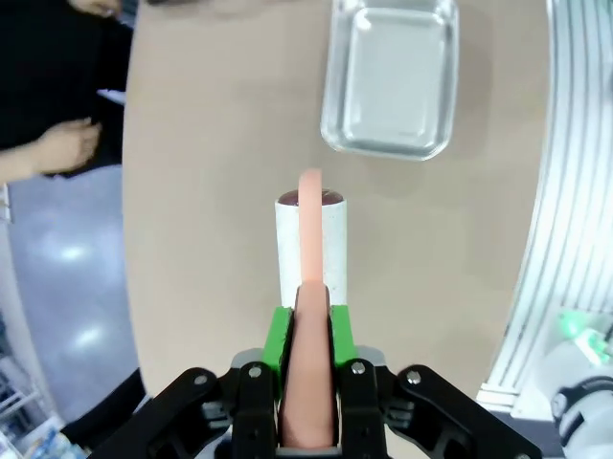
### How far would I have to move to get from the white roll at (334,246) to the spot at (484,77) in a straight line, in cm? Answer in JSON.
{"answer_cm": 28.7}

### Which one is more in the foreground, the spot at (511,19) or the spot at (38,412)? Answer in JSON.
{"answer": "spot at (511,19)"}

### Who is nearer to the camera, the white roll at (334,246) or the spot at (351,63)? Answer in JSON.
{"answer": "white roll at (334,246)"}

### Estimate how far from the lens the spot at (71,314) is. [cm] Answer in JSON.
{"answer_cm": 199.1}

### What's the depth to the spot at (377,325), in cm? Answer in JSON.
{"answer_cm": 43.0}

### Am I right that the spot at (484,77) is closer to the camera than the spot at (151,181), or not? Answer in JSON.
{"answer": true}

